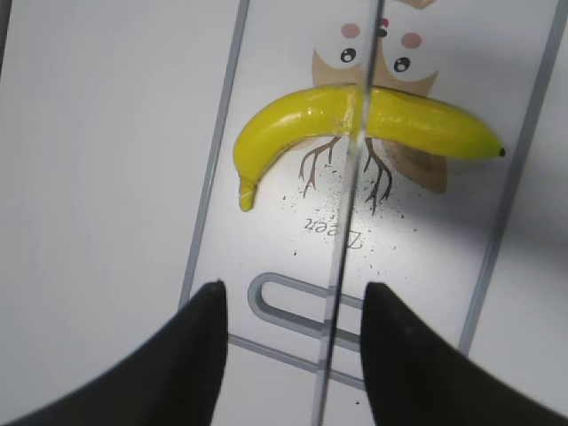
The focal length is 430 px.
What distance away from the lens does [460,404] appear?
66mm

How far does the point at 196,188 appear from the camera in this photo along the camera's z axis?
364 millimetres

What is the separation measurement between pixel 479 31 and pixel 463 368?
11.09 inches

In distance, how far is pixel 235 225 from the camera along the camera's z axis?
355mm

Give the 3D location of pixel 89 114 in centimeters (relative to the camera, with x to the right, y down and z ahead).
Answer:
(-17.2, -7.3, 38.1)

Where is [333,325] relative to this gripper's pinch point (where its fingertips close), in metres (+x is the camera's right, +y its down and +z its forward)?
(0.035, 0.067, 0.227)

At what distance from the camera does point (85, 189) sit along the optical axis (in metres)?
0.39

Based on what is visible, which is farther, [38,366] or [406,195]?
[38,366]

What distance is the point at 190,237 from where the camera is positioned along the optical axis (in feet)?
1.22

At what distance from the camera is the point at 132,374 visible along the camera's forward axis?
75 mm

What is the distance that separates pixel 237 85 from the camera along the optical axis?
344mm

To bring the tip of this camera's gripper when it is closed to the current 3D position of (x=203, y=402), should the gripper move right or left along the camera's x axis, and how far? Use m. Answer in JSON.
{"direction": "left", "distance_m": 0.022}

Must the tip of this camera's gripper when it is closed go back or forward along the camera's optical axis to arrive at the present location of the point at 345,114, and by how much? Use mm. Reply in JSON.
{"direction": "forward", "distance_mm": 174}

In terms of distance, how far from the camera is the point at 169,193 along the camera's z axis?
0.37 meters

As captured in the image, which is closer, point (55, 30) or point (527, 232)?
point (527, 232)

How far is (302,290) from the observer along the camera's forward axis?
349 millimetres

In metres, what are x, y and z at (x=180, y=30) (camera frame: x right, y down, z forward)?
(-0.085, -0.136, 0.352)

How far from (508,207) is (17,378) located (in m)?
0.47

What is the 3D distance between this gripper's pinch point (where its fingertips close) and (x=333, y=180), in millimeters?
218

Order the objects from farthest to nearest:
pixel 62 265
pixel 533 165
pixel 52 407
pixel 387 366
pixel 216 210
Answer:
pixel 62 265 > pixel 216 210 > pixel 533 165 > pixel 387 366 > pixel 52 407

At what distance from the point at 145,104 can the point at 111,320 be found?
197 mm

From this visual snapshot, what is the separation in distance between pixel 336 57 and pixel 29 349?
15.53 inches

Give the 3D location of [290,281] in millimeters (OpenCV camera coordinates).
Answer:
(3, 66, 348)

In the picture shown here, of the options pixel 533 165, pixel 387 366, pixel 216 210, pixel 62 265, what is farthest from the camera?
pixel 62 265

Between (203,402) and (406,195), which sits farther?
(406,195)

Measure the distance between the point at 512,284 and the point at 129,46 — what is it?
1.152ft

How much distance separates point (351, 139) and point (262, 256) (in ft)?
0.38
